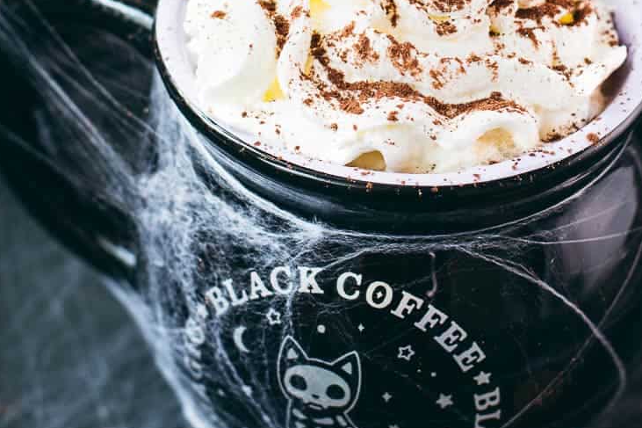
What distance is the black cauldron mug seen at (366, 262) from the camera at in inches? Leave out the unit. 14.3
